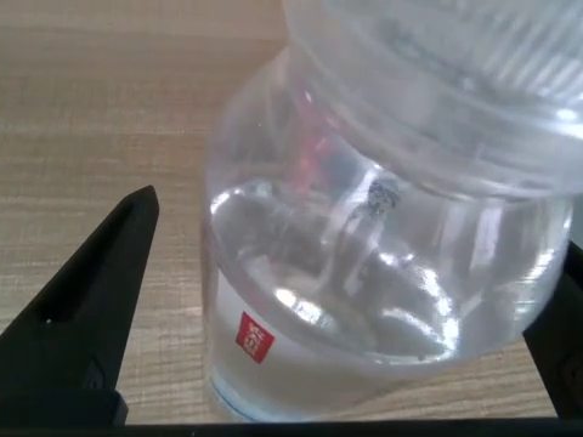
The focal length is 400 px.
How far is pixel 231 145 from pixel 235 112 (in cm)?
3.1

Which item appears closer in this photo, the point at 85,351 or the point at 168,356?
the point at 85,351

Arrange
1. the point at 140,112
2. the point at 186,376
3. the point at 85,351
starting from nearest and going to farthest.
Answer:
the point at 85,351, the point at 186,376, the point at 140,112

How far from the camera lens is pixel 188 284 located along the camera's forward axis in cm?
19.6

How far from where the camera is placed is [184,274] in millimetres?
198

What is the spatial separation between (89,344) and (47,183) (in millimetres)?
170

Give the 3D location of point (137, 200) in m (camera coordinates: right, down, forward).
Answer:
(-0.041, -0.005, 0.106)

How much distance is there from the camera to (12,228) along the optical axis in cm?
19.3

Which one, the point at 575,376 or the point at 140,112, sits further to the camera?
the point at 140,112

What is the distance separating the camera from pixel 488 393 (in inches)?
7.85

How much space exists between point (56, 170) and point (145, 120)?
5.9 centimetres

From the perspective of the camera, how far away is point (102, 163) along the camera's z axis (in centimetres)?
22.2

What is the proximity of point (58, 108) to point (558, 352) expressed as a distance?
0.265 m

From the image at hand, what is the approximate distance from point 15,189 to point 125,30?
5.71 inches

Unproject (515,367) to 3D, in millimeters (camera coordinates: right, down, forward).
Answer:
(117, 78, 210)

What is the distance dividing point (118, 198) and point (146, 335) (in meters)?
0.077

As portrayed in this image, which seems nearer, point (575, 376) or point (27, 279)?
point (575, 376)

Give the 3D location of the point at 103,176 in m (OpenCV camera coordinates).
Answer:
(-0.104, -0.023, 0.217)

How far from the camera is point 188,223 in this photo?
213 mm

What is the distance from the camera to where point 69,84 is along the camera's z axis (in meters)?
0.246

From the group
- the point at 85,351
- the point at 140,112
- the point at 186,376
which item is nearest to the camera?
the point at 85,351

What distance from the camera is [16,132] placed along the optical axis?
22.1 cm

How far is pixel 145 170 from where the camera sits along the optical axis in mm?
225
